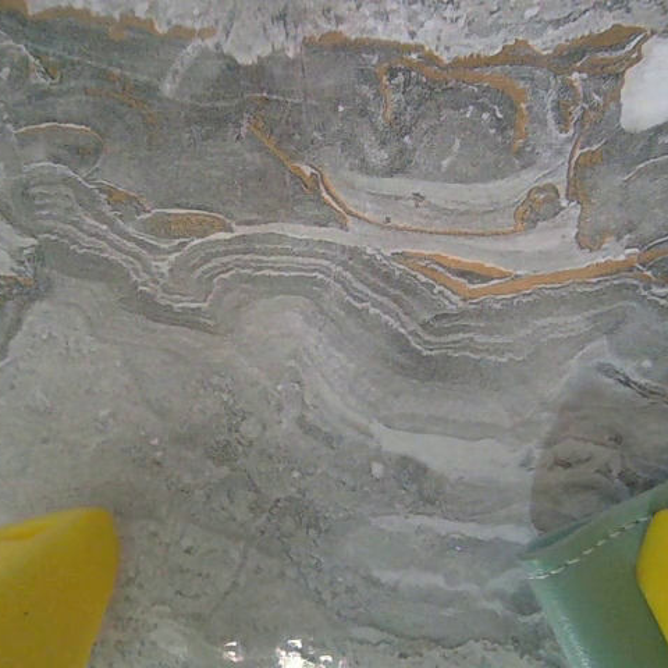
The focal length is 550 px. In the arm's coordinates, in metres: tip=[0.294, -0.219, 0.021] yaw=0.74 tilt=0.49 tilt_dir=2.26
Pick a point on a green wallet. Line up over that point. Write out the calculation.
Green wallet: pixel (581, 567)
Going straight down, the gripper lands at: (382, 527)
Error right in the picture ≈ 0.033 m
Error up in the picture ≈ -0.005 m
Picture right, in the arm's axes = (cos(yaw), sin(yaw)) = (cos(0.74), sin(0.74)) = (0.738, 0.674)
Picture up, in the arm's axes = (-sin(yaw), cos(yaw)) = (-0.674, 0.738)
Move = error right * picture right + error up * picture up = 0.033 * (0.738, 0.674) + (-0.005) * (-0.674, 0.738) = (0.028, 0.019) m
Goal = tip + move = (0.294, -0.219) + (0.028, 0.019) = (0.322, -0.200) m
Distance to move = sqrt(0.028^2 + 0.019^2) = 0.034 m
Already lined up (within 0.02 m)? 0.034 >= 0.02, so no
